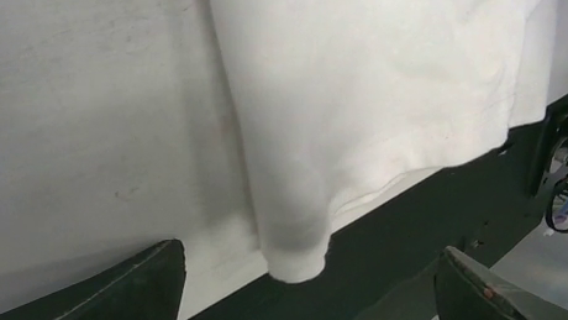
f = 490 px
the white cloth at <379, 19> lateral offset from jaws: right: 0.02 m
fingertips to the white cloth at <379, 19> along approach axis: 0.07 m
